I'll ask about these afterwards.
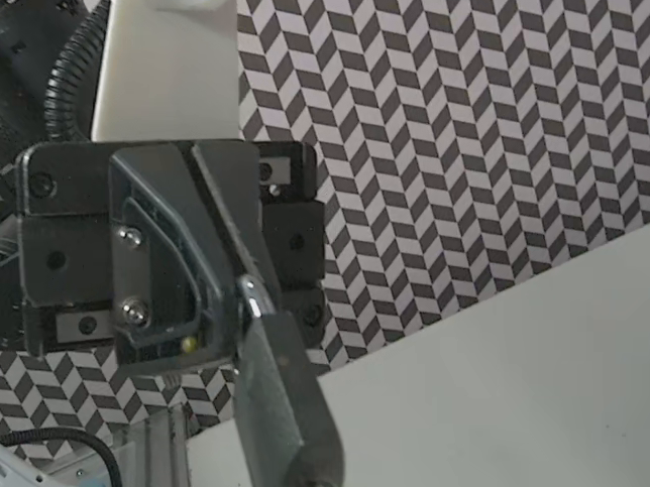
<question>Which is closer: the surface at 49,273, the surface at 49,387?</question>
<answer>It's the surface at 49,273.</answer>
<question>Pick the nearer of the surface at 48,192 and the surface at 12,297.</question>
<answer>The surface at 48,192 is closer to the camera.</answer>
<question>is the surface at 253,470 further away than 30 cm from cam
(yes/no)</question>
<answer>No.</answer>
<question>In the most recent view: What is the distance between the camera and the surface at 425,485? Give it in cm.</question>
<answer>The camera is 60.5 cm from the surface at 425,485.</answer>
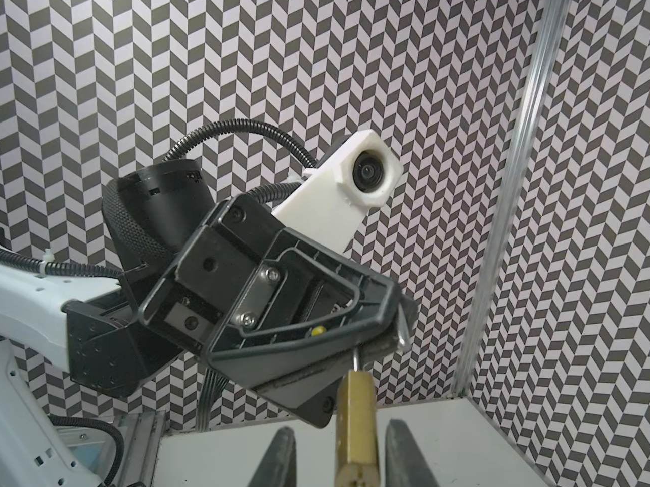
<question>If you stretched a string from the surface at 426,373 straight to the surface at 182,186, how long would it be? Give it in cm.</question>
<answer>About 80.2 cm apart.</answer>
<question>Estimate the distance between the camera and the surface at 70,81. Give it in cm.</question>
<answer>Estimated at 51.2 cm.</answer>
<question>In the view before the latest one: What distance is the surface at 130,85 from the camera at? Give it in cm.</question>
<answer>Looks like 20.3 cm.</answer>
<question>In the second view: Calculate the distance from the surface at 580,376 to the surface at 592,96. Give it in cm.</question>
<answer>About 48.6 cm, straight-line.</answer>
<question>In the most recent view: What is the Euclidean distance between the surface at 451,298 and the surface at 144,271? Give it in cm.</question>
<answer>Around 73.3 cm.</answer>
